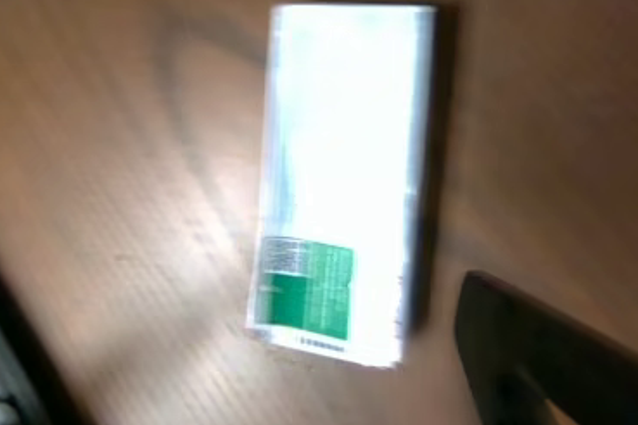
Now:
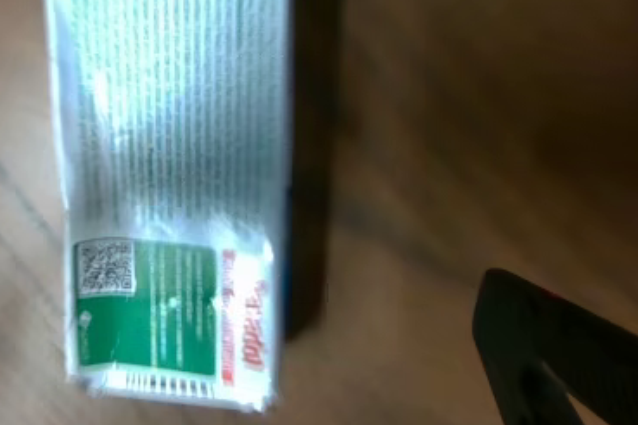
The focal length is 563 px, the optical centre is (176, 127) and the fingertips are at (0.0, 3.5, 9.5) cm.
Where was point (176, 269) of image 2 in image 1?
[326, 262]
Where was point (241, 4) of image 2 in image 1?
[391, 103]
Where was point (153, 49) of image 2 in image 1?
[331, 120]
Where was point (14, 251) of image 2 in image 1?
[209, 250]
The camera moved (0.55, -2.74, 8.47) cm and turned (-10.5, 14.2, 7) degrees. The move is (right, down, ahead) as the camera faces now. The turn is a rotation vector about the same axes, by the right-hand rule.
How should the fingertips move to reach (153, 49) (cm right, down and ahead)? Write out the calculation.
In image 1: (331, 120)
Lens distortion: small
With the camera's turn undone = (331, 120) rotated by (10.5, -14.2, -7) degrees = (181, 7)
Disparity in y = 7 − 49 = -42 px
Pixels from centre = 7 − 127 = -120 px
Depth = (focal length × move down − pixels from centre × move ahead) / disparity = (563 × (-2.74) − (-120) × 8.47) / (-42) = (-1542.62 − (-1016.4)) / (-42) = -526.22 / (-42) = 12.5 cm
Right of the camera = (x − centre x) × depth / focal length = (153 − 176) × 12.5 / 563 = -0.5 cm
Down from the camera = (y − centre y) × depth / focal length = (49 − 127) × 12.5 / 563 = -1.7 cm
From the fingertips = (right, down, depth) − fingertips = (-0.5, -1.7, 12.5) − (0.0, 3.5, 9.5) = (-0.5, -5.2, 3.0) cm
Between the fingers? no
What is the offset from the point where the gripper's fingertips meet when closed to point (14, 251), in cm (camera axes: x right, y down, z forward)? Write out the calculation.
In image 1: (209, 250)
Lens distortion: small
With the camera's turn undone = (209, 250) rotated by (10.5, -14.2, -7) degrees = (77, 149)
Disparity in y = 149 − 251 = -102 px
Pixels from centre = 149 − 127 = 22 px
Depth = (focal length × move down − pixels from centre × move ahead) / disparity = (563 × (-2.74) − 22 × 8.47) / (-102) = (-1542.62 − 186.34) / (-102) = -1728.96 / (-102) = 17.0 cm
Right of the camera = (x − centre x) × depth / focal length = (14 − 176) × 17.0 / 563 = -4.9 cm
Down from the camera = (y − centre y) × depth / focal length = (251 − 127) × 17.0 / 563 = 3.7 cm
From the fingertips = (right, down, depth) − fingertips = (-4.9, 3.7, 17.0) − (0.0, 3.5, 9.5) = (-4.9, 0.2, 7.5) cm
Between the fingers? no
